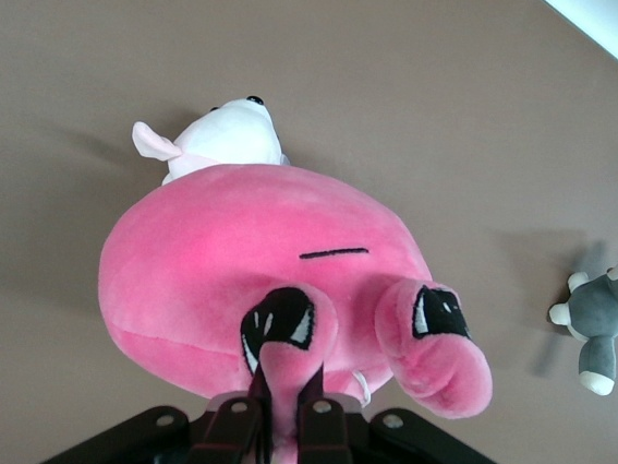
Q: please estimate depth for the toy near (249, 249)
a: 18 centimeters
b: 27 centimeters
c: 62 centimeters
d: 41 centimeters
A: a
Q: What's the depth of pixel (303, 211) in this frame?
a: 8 centimeters
b: 19 centimeters
c: 4 centimeters
A: b
Q: depth from camera for pixel (97, 261)
a: 49 centimeters
b: 26 centimeters
c: 14 centimeters
A: a
Q: How far is pixel (347, 228) from me, looking through this camera?
a: 37 centimeters
b: 26 centimeters
c: 53 centimeters
d: 18 centimeters
A: d
Q: For pixel (390, 64) and pixel (546, 228), which is farther from the camera?
a: pixel (546, 228)
b: pixel (390, 64)
A: a
Q: I'm trying to figure out if pixel (213, 247) or pixel (414, 462) is closer to the camera. Which?
a: pixel (414, 462)
b: pixel (213, 247)
A: a
Q: How much distance lies between pixel (347, 228) and the toy near (249, 249), point to point?
a: 2 centimeters
b: 1 centimeter
c: 4 centimeters
A: c
Q: What's the spatial distance between pixel (390, 64) and pixel (303, 211)?
a: 186 centimeters
b: 46 centimeters
c: 23 centimeters
d: 93 centimeters
A: b
